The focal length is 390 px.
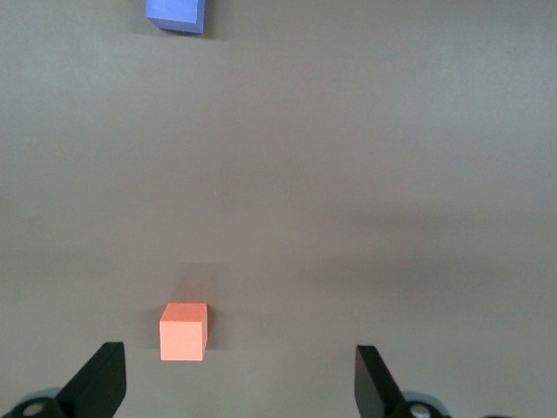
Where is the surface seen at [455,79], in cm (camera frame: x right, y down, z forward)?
(24.7, -18.1, 55.0)

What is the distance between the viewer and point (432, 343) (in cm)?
64.3

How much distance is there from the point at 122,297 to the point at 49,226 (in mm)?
150

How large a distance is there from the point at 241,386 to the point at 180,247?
257 millimetres

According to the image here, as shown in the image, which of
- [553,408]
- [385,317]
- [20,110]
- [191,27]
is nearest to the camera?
[191,27]

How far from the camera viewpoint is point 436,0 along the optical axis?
525 mm

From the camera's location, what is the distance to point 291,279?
603 millimetres

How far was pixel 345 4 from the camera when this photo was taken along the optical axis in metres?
0.518

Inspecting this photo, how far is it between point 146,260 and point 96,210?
0.103 metres

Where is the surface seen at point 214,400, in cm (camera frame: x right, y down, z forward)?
(-10.6, 31.8, 64.4)

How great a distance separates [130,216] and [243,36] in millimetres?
296

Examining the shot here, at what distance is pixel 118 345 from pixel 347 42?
0.499 metres

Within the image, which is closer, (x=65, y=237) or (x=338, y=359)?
(x=65, y=237)

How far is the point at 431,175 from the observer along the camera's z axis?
0.579 metres

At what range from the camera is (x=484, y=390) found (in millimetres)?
670

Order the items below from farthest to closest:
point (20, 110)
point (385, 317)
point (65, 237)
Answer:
point (385, 317) > point (65, 237) > point (20, 110)

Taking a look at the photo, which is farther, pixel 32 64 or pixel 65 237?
pixel 65 237

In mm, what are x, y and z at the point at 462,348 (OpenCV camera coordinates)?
(304, 231, 649)

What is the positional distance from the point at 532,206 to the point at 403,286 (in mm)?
228

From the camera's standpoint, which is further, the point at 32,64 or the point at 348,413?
the point at 348,413

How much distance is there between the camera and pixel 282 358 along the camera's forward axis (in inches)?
24.94

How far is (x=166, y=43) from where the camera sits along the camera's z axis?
0.515 meters

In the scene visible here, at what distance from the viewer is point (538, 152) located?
58.1cm
